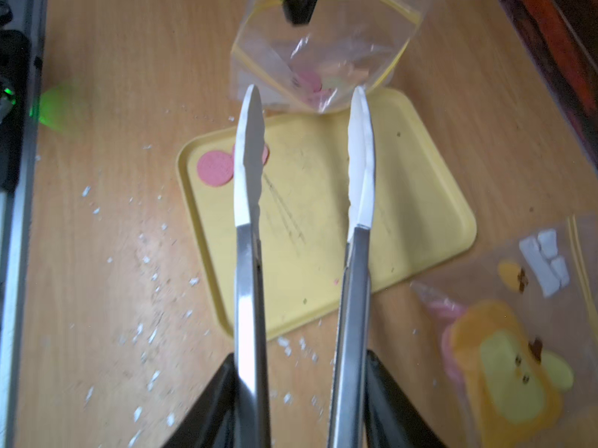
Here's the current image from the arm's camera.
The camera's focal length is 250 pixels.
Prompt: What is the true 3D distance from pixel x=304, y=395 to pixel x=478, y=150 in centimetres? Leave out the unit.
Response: 35.9

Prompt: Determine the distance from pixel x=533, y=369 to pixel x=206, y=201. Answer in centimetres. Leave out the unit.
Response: 36.2

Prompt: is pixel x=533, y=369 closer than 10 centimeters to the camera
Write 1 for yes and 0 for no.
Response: 0

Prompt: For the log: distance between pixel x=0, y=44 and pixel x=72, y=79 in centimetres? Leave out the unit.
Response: 8.6

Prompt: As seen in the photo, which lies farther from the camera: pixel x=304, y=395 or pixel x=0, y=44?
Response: pixel x=0, y=44

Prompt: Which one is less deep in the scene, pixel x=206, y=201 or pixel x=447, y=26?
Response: pixel x=206, y=201

